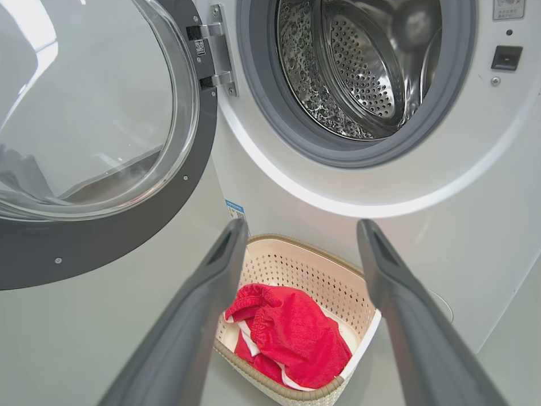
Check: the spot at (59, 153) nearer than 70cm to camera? Yes.
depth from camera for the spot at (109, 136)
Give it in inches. From the viewpoint of this photo, the spot at (109, 136) is 14.1in away.
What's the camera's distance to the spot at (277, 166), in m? In this image, the depth of the spot at (277, 166) is roughly 0.505m.
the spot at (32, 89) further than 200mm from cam Yes.
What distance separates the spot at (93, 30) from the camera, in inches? The depth of the spot at (93, 30) is 12.7in.
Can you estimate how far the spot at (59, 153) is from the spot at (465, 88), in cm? A straight line from the spot at (465, 88) to the spot at (59, 153) would be 43.5cm long.
